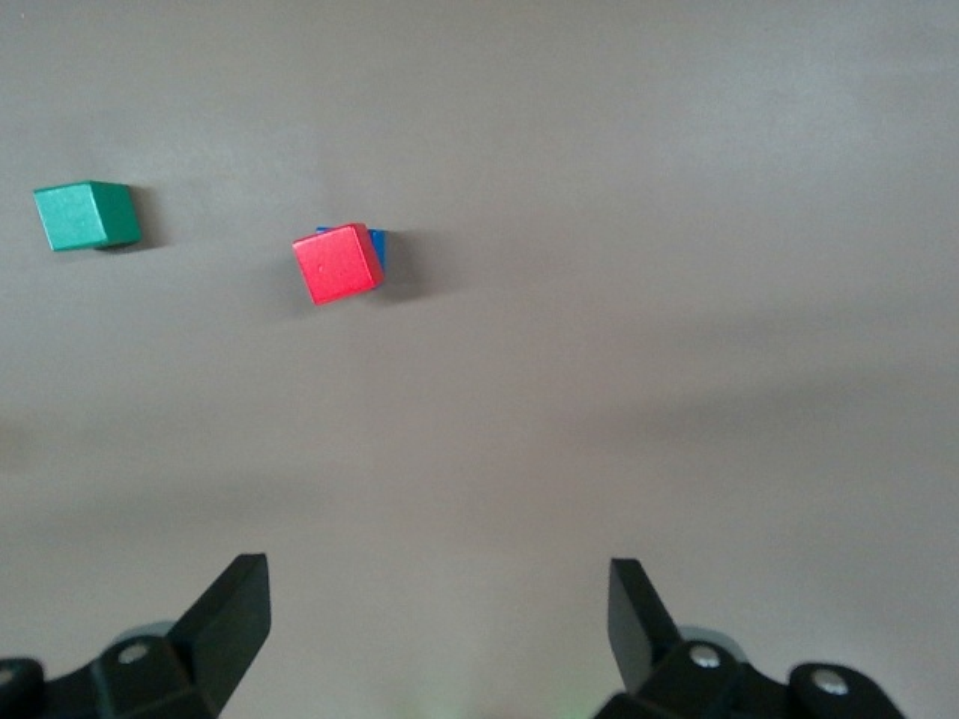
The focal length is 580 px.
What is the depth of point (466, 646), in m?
0.607
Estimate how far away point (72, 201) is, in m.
0.456
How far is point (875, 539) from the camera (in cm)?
58.1
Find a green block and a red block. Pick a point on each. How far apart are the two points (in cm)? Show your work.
Green block: at (81, 213), depth ≈ 45.8 cm
Red block: at (337, 261), depth ≈ 42.8 cm
Difference in the image plane ≈ 21.8 cm
Depth difference = 45.8 - 42.8 = 3.0 cm
Straight-line distance = √(difference in the image plane² + depth difference²) = √(21.8² + 3.0²) = 22.0 cm
